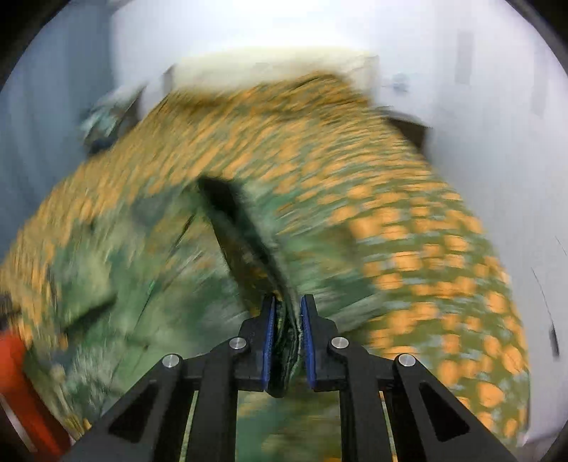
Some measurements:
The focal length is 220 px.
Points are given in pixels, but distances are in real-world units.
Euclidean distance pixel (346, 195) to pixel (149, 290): 17.6 inches
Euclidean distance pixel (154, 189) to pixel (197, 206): 8.7 inches
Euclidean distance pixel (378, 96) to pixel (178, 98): 62.2 inches
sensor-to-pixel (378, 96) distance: 55.8 inches
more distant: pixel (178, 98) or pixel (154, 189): pixel (178, 98)
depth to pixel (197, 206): 17.8 inches
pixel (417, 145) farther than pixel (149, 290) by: 41.2 inches
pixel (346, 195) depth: 19.3 inches
